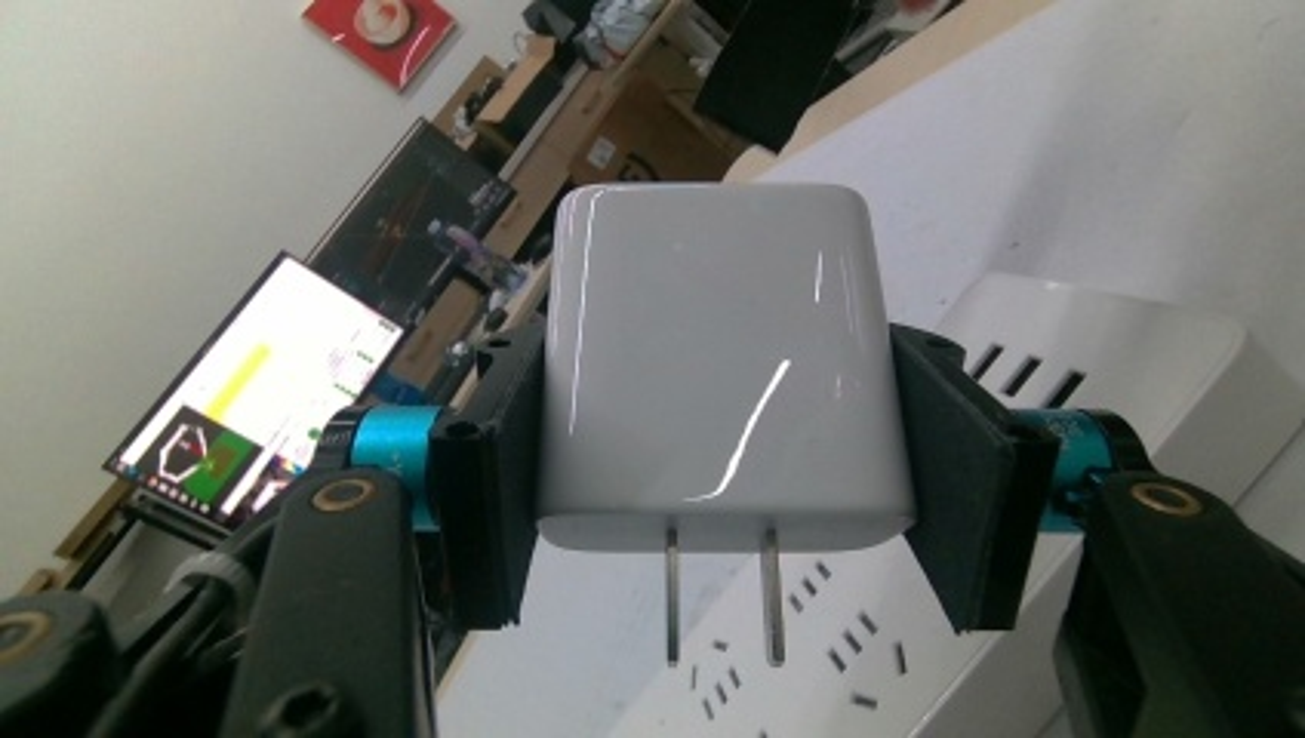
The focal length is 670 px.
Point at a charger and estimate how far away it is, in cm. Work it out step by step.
Position in the image: (727, 447)
Edge pixels: (543, 424), (900, 424)
Size in the image = 900 − 543 = 357 px
Real size ≈ 4.2 cm
Depth = focal length × real size / size in the image = 670 × 4.2 / 357 = 7.9 cm
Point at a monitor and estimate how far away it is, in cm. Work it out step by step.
Position in the image: (220, 444)
Edge pixels: (167, 509), (345, 297)
Size in the image = √((345 − 167)² + (509 − 297)²) = 277 px
Real size ≈ 60.9 cm
Depth = focal length × real size / size in the image = 670 × 60.9 / 277 = 147.3 cm
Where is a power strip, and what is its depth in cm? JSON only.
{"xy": [1072, 345], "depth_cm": 17.0}
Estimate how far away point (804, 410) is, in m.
0.08
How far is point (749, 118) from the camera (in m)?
0.15
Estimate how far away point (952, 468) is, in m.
0.07
